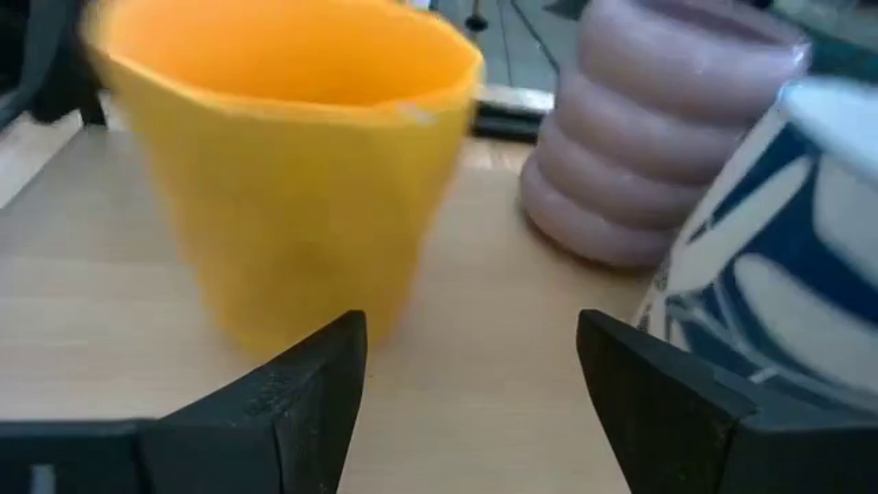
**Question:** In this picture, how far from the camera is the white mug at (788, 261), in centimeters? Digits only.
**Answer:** 9.5

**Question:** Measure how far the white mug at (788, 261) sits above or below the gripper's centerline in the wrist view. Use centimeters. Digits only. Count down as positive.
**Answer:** -2.0

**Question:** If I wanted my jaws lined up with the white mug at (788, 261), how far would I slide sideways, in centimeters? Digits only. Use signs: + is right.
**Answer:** 6.6

